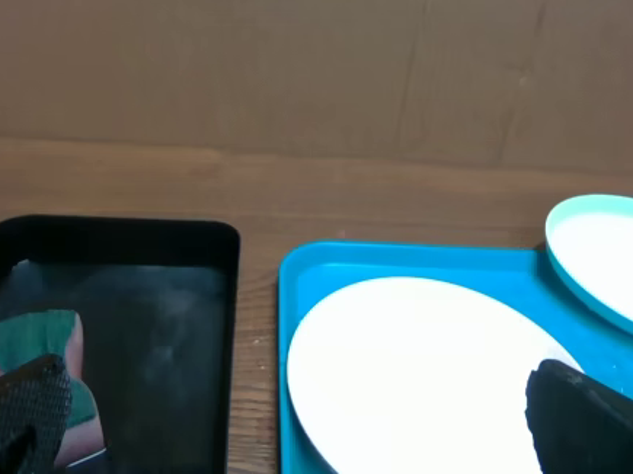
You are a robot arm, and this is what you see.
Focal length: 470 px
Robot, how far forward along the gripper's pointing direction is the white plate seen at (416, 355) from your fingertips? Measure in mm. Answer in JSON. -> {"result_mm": 174}
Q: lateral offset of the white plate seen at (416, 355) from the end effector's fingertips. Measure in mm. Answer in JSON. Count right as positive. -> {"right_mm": 79}
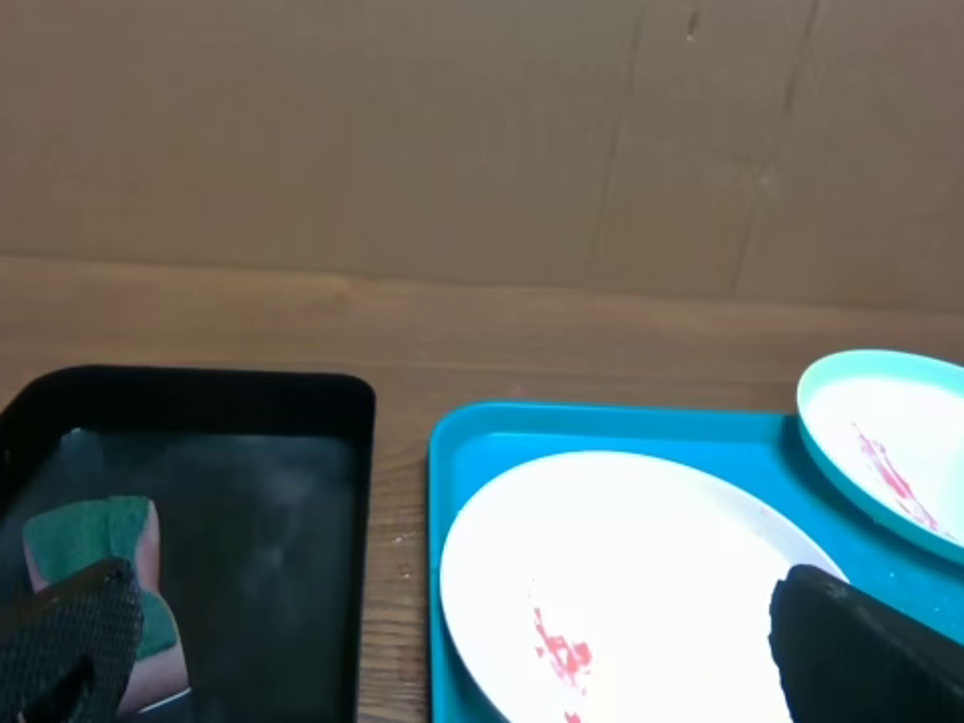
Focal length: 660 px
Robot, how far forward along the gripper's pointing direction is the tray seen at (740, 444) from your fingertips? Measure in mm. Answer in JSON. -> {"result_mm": 282}
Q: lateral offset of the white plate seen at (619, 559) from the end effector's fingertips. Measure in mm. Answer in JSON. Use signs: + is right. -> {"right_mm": 79}
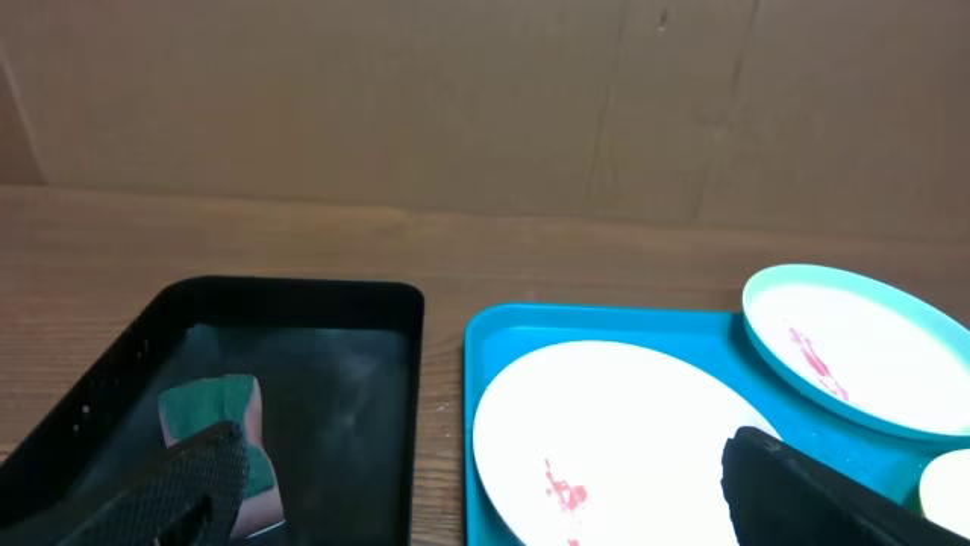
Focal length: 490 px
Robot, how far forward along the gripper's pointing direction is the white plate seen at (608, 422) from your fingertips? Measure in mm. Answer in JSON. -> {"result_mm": 175}
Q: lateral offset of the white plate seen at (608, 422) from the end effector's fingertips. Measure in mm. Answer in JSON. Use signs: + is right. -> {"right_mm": 80}
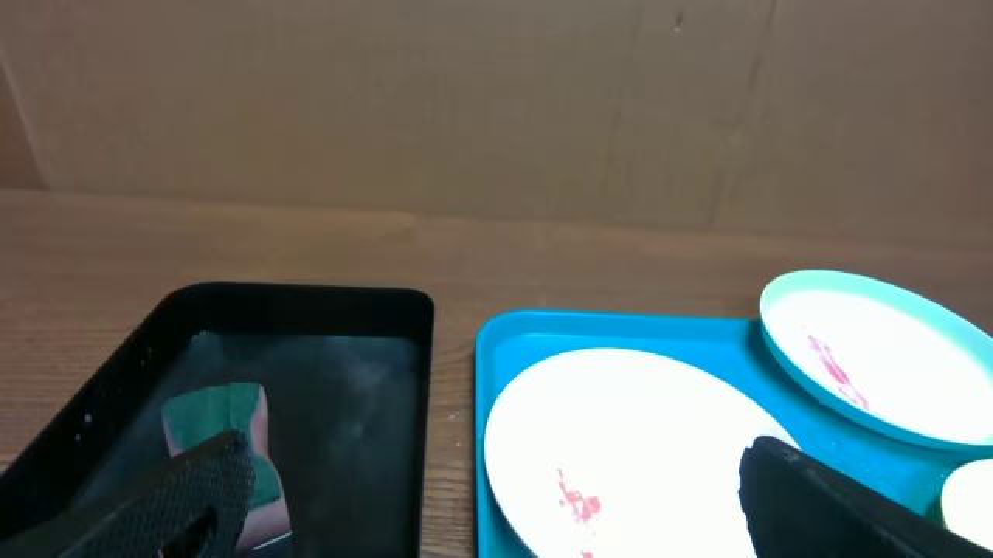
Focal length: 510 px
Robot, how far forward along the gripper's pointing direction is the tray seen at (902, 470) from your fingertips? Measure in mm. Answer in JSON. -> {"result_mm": 159}
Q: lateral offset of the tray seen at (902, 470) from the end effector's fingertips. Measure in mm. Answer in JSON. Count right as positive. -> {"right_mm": 254}
